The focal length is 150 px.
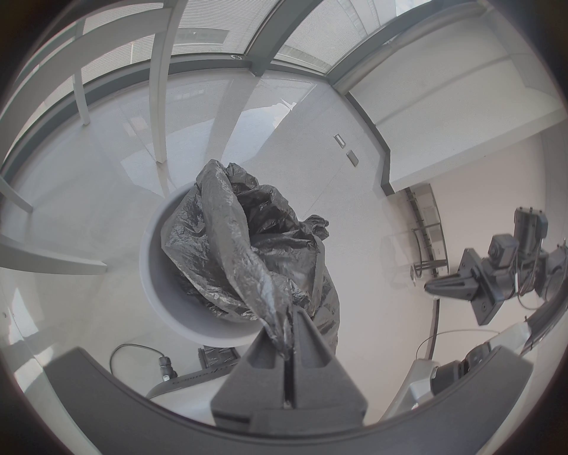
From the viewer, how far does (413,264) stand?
1503mm

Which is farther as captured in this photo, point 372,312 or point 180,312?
point 372,312

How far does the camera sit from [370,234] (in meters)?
0.920

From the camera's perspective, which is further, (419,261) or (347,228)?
(419,261)

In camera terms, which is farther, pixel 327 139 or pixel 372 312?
pixel 327 139

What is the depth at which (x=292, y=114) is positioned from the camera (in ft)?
2.530

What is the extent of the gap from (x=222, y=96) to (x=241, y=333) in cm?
83.6

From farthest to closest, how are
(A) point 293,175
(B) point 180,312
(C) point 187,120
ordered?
(A) point 293,175 > (C) point 187,120 > (B) point 180,312

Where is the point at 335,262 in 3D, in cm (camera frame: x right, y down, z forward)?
(22.8, 15.1, 65.4)

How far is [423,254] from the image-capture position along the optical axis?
2012mm

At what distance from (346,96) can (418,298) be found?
9.880 feet

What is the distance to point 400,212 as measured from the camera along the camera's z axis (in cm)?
155.6

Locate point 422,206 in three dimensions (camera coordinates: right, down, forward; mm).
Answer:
(2238, -346, 1934)

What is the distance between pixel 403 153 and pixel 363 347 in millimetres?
2079

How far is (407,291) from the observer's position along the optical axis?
1219 millimetres

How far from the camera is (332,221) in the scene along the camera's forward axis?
713 mm

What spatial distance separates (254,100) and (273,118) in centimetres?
13.9

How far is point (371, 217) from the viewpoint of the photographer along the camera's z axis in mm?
989

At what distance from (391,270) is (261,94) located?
1.474m

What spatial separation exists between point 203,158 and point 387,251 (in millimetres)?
1282

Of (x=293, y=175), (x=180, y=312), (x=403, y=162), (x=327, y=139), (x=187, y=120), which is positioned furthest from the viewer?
(x=403, y=162)

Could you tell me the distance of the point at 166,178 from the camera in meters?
0.355

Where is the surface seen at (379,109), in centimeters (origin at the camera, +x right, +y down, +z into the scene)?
(138.1, -171.6, 162.3)
